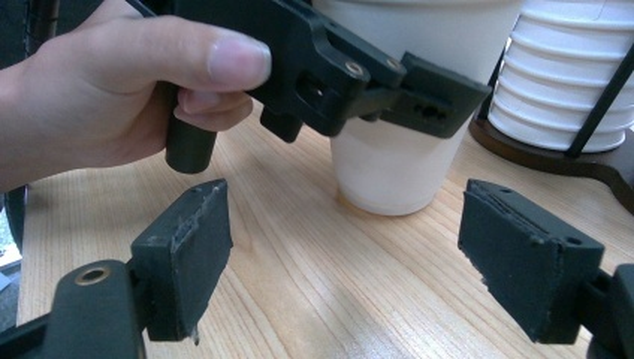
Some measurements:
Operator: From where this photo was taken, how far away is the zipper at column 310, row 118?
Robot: Zipper not visible
Operator: I need the actual distance from the point at column 245, row 187 to the point at column 383, row 247, not the on-screen one.
Robot: About 95mm
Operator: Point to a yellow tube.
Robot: No yellow tube in view
Operator: The point at column 545, row 183 or the point at column 498, row 340, which one's closer?
Robot: The point at column 498, row 340
Operator: Point to a white paper cup, then give the depth in mm.
Robot: column 396, row 157, 150mm
